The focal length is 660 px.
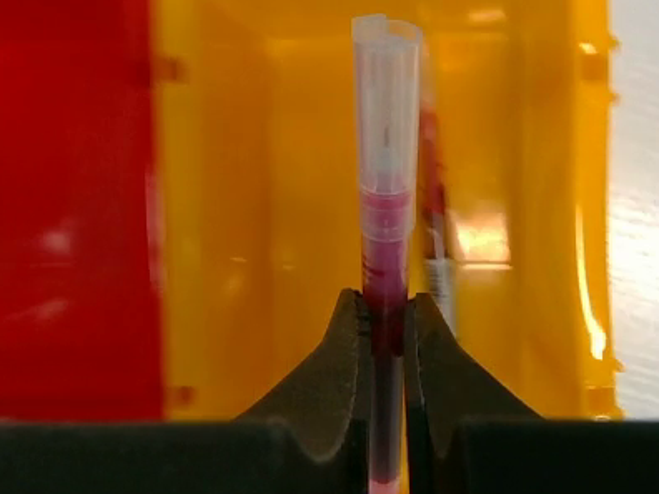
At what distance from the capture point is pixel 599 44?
0.17 m

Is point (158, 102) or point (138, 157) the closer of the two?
point (158, 102)

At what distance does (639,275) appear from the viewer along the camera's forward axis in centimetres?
24.2

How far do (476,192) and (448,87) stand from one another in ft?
0.13

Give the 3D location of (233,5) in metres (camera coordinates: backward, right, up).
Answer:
(-0.197, -0.029, 0.073)

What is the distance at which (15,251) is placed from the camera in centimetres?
27.2

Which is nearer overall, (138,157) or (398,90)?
(398,90)

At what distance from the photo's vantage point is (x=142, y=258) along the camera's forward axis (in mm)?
265

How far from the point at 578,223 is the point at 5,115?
219 millimetres

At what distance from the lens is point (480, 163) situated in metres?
0.24

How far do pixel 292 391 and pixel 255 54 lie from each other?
0.532ft

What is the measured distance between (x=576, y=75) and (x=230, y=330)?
0.408 ft

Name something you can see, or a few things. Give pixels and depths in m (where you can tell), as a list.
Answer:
- yellow-orange bin (257,133): 0.230 m
- clear cap (386,167)

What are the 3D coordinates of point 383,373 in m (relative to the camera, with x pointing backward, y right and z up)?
(-0.122, 0.010, -0.023)

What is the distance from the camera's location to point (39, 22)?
0.756 ft

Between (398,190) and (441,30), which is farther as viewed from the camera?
(441,30)

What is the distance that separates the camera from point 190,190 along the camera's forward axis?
184 mm

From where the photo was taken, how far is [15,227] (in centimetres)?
27.0
